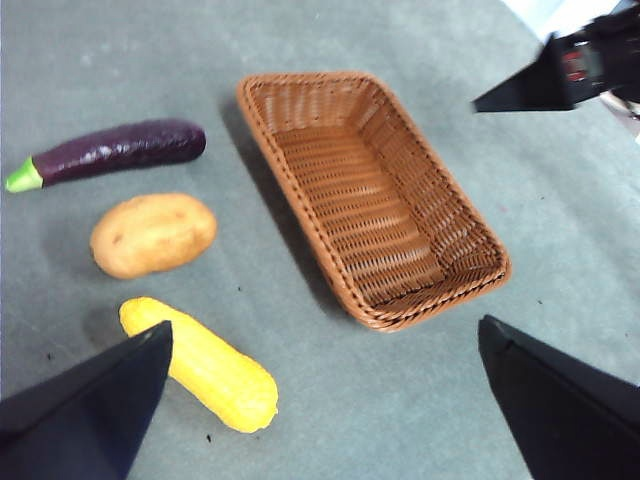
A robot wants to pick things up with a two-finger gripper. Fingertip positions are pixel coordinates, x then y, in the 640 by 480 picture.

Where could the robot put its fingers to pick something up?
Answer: [[98, 213], [171, 284]]

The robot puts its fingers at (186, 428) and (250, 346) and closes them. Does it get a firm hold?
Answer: Yes

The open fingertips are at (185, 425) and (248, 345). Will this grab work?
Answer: Yes

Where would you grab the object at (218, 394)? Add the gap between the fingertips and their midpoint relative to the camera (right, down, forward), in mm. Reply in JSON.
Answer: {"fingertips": [[185, 415], [243, 348]], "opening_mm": 64, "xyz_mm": [-82, 103, 337]}

